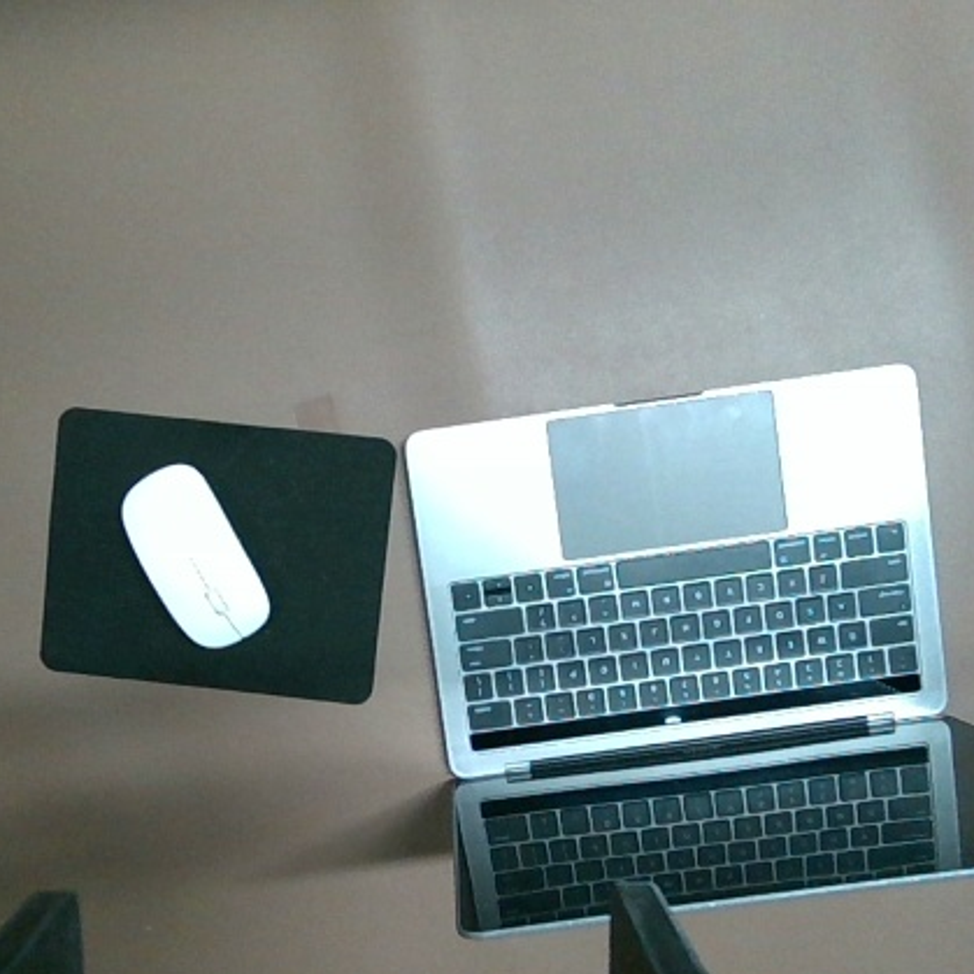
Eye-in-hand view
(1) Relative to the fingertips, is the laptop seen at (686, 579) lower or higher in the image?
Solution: higher
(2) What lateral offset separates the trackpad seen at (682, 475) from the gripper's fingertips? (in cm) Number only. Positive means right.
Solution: 17.2
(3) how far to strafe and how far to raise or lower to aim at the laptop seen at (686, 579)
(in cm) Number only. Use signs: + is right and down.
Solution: 17.5, -2.3
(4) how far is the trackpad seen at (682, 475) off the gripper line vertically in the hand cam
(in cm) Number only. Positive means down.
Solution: -8.4
